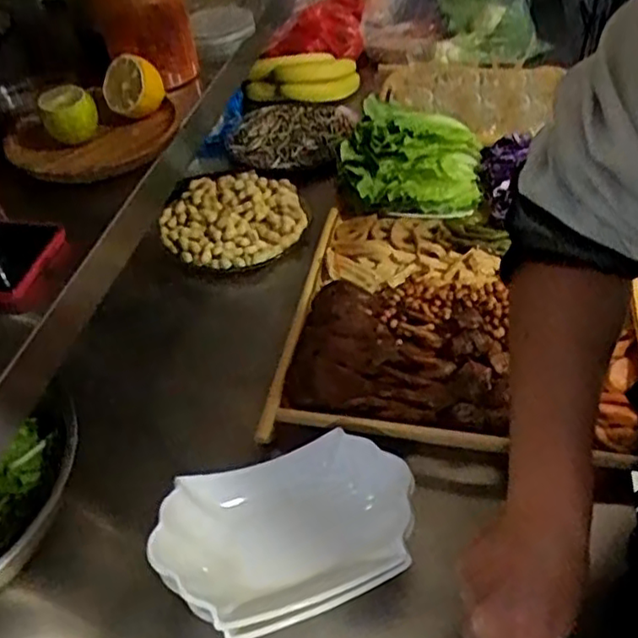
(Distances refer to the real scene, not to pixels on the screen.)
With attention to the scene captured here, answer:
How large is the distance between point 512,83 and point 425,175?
27.8 centimetres

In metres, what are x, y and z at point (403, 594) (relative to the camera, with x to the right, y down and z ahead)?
(0.067, 0.219, 0.528)

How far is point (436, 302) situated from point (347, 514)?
0.243 meters

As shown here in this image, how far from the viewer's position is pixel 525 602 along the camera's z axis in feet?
1.280

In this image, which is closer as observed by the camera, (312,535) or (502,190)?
(312,535)

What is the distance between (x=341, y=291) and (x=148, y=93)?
261mm

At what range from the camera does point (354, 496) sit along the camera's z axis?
0.507m

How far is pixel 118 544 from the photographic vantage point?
63.4cm

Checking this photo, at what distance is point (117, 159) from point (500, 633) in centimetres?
42.8

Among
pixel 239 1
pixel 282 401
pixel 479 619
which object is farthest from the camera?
pixel 239 1

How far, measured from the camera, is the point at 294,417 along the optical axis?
0.584 metres

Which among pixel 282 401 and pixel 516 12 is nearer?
pixel 282 401

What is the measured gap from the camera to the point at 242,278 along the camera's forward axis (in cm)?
74.5

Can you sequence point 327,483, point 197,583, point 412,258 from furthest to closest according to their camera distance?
1. point 412,258
2. point 327,483
3. point 197,583

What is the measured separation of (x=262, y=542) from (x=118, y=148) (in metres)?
0.327

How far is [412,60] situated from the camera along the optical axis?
0.974m

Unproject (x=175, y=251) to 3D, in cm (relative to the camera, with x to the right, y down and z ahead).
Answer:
(-16.4, -7.6, 75.8)

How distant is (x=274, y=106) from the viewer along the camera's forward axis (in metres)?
0.987

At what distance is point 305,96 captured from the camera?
1010 millimetres

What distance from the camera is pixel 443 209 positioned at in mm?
762

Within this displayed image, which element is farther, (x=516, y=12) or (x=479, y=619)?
(x=516, y=12)

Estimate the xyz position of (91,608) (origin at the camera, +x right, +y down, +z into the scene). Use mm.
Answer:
(-203, 258, 595)

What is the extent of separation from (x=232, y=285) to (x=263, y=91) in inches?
14.98
